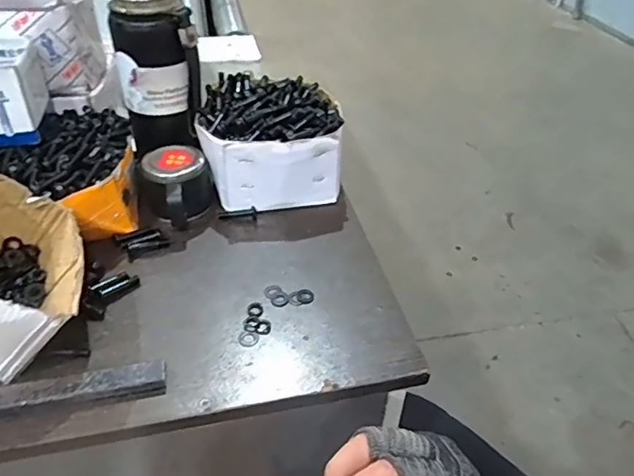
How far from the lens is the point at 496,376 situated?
1210 mm

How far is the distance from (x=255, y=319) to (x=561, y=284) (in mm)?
1248

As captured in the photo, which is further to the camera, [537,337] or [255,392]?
[537,337]

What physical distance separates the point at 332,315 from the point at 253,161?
0.173 metres

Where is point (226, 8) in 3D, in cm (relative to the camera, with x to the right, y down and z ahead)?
(-15.2, -38.6, 89.7)

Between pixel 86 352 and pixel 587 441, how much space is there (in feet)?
3.569

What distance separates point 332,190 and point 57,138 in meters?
0.270

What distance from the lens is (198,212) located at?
0.542 meters

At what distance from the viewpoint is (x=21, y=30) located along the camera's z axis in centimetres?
50.7

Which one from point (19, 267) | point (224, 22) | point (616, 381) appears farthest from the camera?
point (616, 381)

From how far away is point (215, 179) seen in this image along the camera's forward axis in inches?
21.47

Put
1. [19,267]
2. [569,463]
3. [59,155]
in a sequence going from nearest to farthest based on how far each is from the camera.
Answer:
[19,267], [59,155], [569,463]

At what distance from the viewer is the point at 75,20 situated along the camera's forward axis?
527 mm

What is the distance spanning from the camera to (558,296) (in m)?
1.423

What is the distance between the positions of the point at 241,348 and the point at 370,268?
14.6 centimetres

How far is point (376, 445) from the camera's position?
0.306m

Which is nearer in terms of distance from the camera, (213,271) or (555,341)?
(213,271)

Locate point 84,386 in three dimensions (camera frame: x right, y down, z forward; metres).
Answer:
(-0.165, 0.105, 0.368)

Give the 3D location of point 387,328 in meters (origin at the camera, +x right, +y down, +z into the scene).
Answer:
(0.058, 0.075, 0.430)

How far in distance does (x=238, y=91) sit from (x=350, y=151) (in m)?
1.046

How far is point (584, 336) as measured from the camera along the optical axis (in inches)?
52.49

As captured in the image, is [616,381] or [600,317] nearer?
[616,381]

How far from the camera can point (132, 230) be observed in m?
0.510
